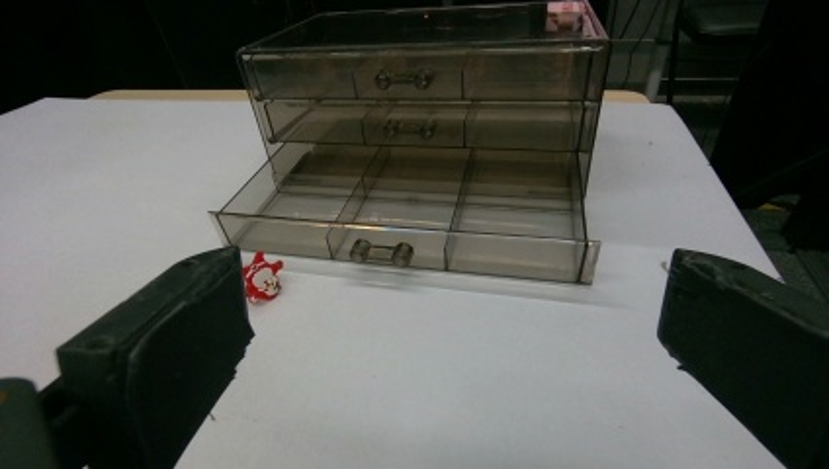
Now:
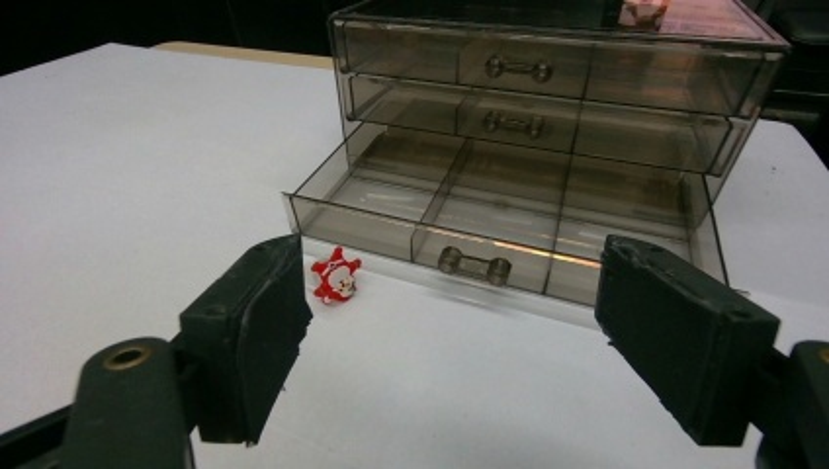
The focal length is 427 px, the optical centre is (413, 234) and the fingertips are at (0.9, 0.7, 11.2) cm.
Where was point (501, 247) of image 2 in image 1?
[403, 232]
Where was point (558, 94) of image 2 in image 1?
[443, 98]
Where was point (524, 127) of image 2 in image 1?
[419, 130]
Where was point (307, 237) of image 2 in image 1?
[242, 250]
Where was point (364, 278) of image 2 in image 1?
[288, 277]
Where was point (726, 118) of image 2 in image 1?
[582, 102]
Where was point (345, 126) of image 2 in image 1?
[268, 148]
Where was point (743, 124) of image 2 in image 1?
[592, 105]
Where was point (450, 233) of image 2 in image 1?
[359, 227]
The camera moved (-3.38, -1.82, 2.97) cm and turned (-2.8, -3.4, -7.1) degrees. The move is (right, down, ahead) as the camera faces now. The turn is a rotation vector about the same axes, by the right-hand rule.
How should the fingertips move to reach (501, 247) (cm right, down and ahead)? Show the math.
Match in image 1: (403, 232)
Lens distortion: small
Corrected for the turn = (403, 232) rotated by (2.8, 3.4, 7.1) degrees = (430, 212)
Parallax in x = 430 − 501 = -71 px
Pixels from centre = 430 − 413 = 17 px
Depth = (focal length × move right − pixels from centre × move ahead) ÷ parallax = (427 × (-3.38) − 17 × 2.97) ÷ (-71) = (-1443.26 − 50.49) ÷ (-71) = -1493.75 ÷ (-71) = 21.0 cm
Right of the camera = (x − centre x) × depth ÷ focal length = (501 − 413) × 21.0 ÷ 427 = 4.3 cm
Down from the camera = (y − centre y) × depth ÷ focal length = (247 − 234) × 21.0 ÷ 427 = 0.6 cm
From the fingertips = (right, down, depth) − fingertips = (4.3, 0.6, 21.0) − (0.9, 0.7, 11.2) = (3.4, -0.1, 9.8) cm
Is that point where the fingertips would close? no
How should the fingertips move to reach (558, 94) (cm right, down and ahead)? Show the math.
Match in image 1: (443, 98)
Lens distortion: small
Corrected for the turn = (443, 98) rotated by (2.8, 3.4, 7.1) degrees = (488, 80)
Parallax in x = 488 − 558 = -70 px
Pixels from centre = 488 − 413 = 75 px
Depth = (focal length × move right − pixels from centre × move ahead) ÷ parallax = (427 × (-3.38) − 75 × 2.97) ÷ (-70) = (-1443.26 − 222.75) ÷ (-70) = -1666.01 ÷ (-70) = 23.8 cm
Right of the camera = (x − centre x) × depth ÷ focal length = (558 − 413) × 23.8 ÷ 427 = 8.1 cm
Down from the camera = (y − centre y) × depth ÷ focal length = (94 − 234) × 23.8 ÷ 427 = -7.8 cm
From the fingertips = (right, down, depth) − fingertips = (8.1, -7.8, 23.8) − (0.9, 0.7, 11.2) = (7.2, -8.5, 12.6) cm
Is that point where the fingertips would close? no
